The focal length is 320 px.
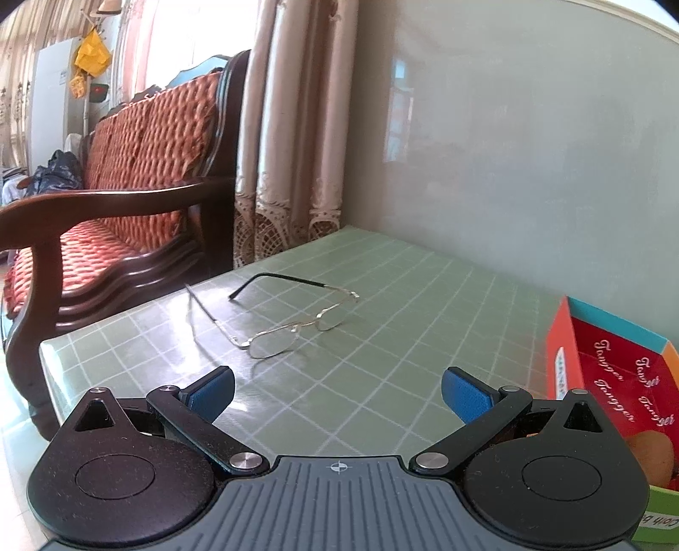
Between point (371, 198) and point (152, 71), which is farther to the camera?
point (152, 71)

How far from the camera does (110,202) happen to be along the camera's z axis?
424 millimetres

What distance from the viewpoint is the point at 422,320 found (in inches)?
12.52

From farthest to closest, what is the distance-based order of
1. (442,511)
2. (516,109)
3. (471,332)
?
(516,109) > (471,332) > (442,511)

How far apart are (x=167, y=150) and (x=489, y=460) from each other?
906mm

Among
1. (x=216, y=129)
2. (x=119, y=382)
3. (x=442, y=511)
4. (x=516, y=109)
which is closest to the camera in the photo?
(x=442, y=511)

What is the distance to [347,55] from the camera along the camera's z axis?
460 mm

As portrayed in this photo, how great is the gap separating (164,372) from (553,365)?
0.33 metres

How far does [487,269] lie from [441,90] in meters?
0.33

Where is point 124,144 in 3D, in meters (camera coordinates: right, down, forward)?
(-0.832, -0.576, 0.918)

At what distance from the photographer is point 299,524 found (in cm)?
4.3

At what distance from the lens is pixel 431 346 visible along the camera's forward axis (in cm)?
27.9

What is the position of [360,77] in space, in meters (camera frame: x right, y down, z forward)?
(0.042, -0.429, 0.524)

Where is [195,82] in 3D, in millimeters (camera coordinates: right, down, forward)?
(-372, -549, 627)

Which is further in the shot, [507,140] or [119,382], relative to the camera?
[507,140]

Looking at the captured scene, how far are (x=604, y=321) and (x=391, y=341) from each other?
246 millimetres

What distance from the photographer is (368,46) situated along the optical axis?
0.49 meters

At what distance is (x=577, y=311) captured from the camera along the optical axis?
0.893ft

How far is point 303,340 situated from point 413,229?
38.6 cm

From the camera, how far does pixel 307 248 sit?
0.47m

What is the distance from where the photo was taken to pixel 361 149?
582mm

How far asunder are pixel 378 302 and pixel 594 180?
40.5 cm

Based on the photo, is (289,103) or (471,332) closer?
(471,332)
